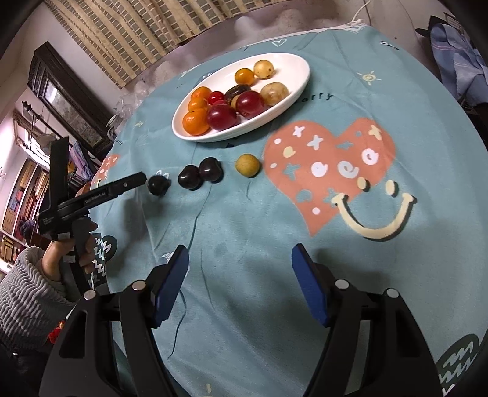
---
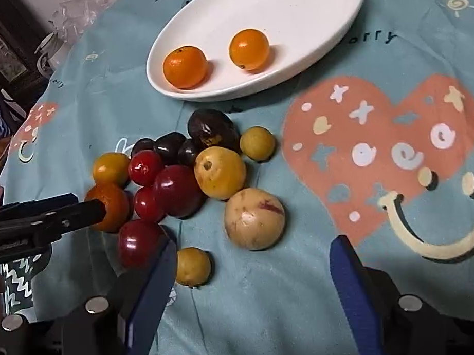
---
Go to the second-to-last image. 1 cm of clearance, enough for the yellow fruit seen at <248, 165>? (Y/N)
N.
